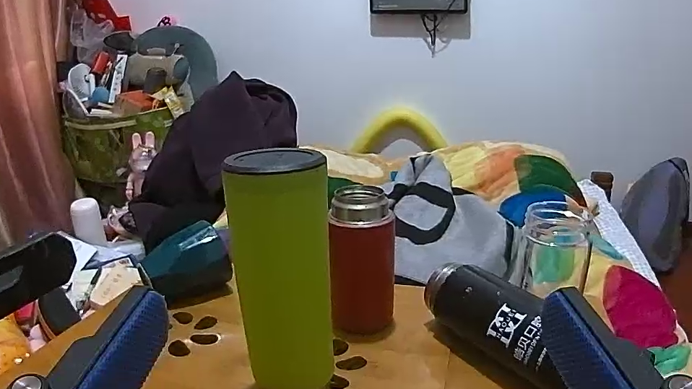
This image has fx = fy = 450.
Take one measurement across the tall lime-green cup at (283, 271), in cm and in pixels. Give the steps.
Actual size ≈ 5.9 cm
Opposite edges: (235, 274), (329, 270)
Size in pixels = √((329 − 235)² + (274 − 270)²) = 94 px
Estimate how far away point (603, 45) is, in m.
1.63
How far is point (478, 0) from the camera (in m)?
1.72
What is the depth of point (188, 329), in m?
0.39
